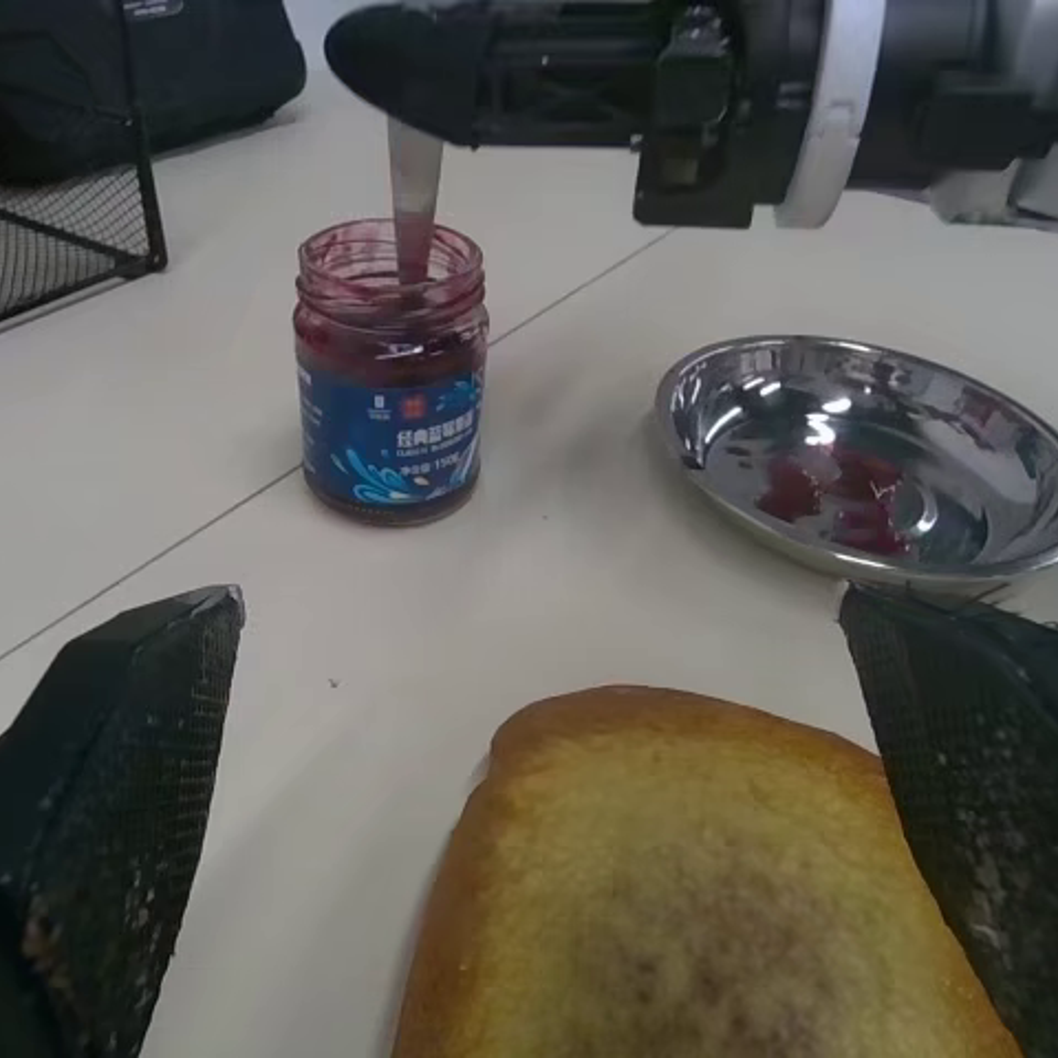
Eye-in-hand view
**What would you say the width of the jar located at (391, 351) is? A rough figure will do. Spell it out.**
Two inches.

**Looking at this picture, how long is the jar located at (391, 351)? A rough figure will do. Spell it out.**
Four inches.

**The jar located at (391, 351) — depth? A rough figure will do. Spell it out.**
Nine inches.

